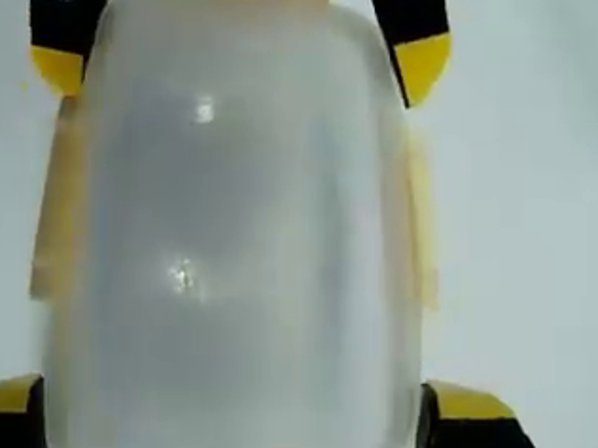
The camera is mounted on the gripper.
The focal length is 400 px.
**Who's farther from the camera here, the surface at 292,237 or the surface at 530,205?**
the surface at 530,205

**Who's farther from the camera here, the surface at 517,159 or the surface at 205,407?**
the surface at 517,159

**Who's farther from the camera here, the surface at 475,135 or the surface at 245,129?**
the surface at 475,135

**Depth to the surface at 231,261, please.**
14.0 centimetres

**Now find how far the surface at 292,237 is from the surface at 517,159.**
19.2 centimetres

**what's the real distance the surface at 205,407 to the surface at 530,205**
23.4 centimetres

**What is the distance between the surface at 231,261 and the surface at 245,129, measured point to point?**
5.1 centimetres

